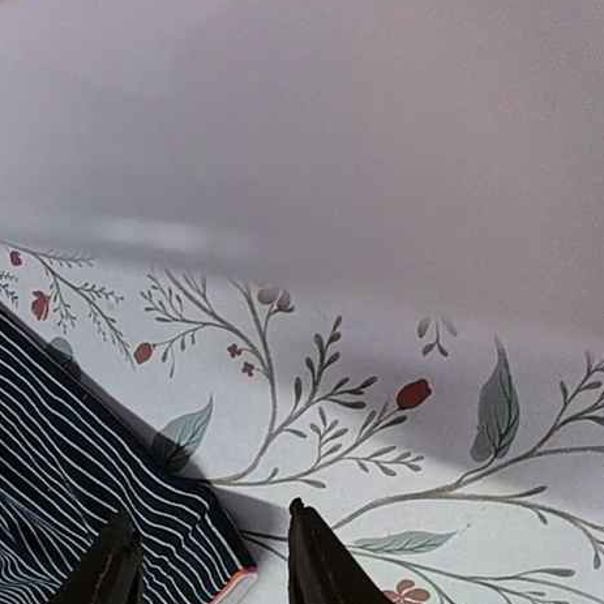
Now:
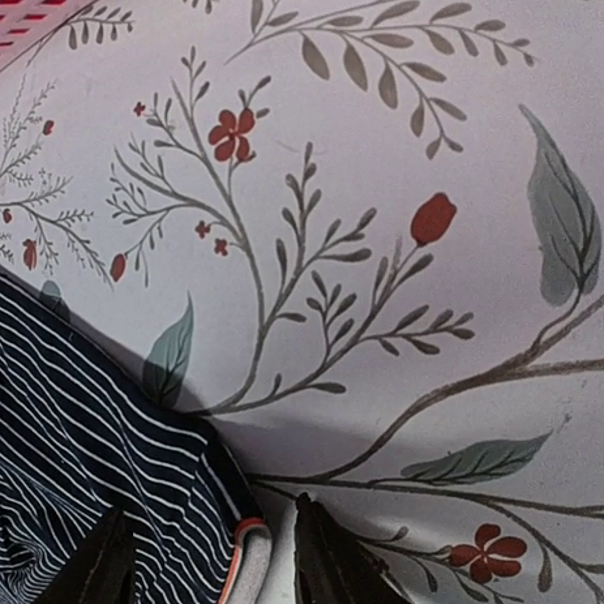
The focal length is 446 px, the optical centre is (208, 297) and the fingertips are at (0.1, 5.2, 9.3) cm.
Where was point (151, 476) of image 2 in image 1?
[150, 521]
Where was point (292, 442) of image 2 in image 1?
[277, 513]
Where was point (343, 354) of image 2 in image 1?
[329, 464]
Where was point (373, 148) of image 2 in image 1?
[386, 336]
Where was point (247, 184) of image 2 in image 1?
[281, 330]
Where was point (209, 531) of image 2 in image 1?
[199, 568]
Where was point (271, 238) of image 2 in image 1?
[293, 375]
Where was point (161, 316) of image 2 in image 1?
[180, 403]
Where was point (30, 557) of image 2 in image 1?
out of view
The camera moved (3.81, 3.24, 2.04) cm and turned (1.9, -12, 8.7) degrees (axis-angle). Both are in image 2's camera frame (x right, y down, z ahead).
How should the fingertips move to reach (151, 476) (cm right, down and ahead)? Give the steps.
Match in image 1: (150, 521)
Lens distortion: large, but it mostly cancels out here
Corrected for the turn = (150, 521) rotated by (-1.9, 12, -8.7) degrees = (280, 540)
Shift in x = 280 - 151 = 129 px
Pixels from centre = 280 - 208 = 72 px
Depth = (focal length · move right - pixels from centre · move ahead) / shift = (446 · 3.81 - 72 · 2.04) / 129 = (1699.26 - 146.88) / 129 = 1552.38 / 129 = 12.0 cm
Right of the camera ≈ -1.6 cm
Down from the camera ≈ 5.1 cm
Offset = (right, down, depth) - fingertips = (-1.6, 5.1, 12.0) - (0.1, 5.2, 9.3) = (-1.7, -0.1, 2.7) cm
Is that point where the fingertips would close? no
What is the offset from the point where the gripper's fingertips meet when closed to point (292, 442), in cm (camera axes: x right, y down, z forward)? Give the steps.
Match in image 1: (277, 513)
Lens distortion: too large to triangulate
Depth ≈ 9.5 cm
Right of the camera ≈ 1.9 cm
Down from the camera ≈ 3.3 cm
Offset = (right, down, depth) - fingertips = (1.9, 3.3, 9.5) - (0.1, 5.2, 9.3) = (1.8, -1.9, 0.2) cm
Is that point where the fingertips would close? maybe
